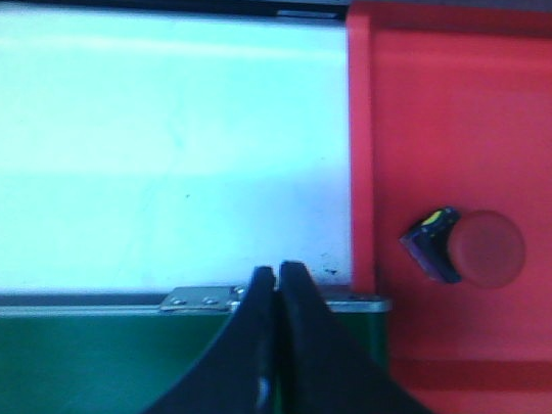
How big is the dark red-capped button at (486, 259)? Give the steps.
Actual span ≈ 3.7 cm
Edge pixels: (486, 211), (486, 287)
Span in pixels = 287 − 211 = 76 px
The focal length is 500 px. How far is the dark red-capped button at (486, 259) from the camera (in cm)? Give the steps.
Depth = focal length × actual span / span in pixels = 500 × 3.7 / 76 = 24.3 cm
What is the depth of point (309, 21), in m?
0.334
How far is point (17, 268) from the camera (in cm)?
29.9
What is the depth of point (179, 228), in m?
0.310
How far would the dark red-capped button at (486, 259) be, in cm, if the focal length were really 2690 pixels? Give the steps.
Depth = focal length × actual span / span in pixels = 2690 × 3.7 / 76 = 131.0 cm
